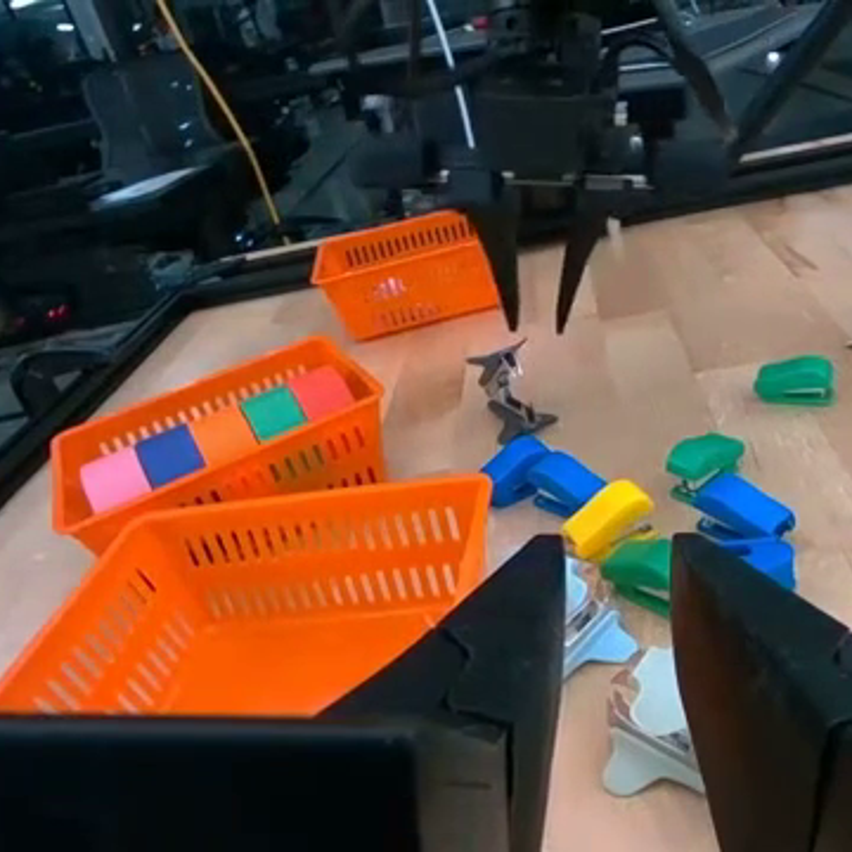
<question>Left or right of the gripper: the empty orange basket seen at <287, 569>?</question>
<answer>Left</answer>
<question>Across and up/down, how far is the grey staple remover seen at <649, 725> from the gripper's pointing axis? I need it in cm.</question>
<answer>Right by 1.9 cm / down by 9.2 cm</answer>
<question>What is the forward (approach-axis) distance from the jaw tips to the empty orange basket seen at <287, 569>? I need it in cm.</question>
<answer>18.2 cm</answer>
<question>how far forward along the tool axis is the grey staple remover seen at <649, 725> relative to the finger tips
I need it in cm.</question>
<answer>7.4 cm</answer>
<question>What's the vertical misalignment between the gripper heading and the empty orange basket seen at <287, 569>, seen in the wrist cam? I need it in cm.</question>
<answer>Down by 10.5 cm</answer>
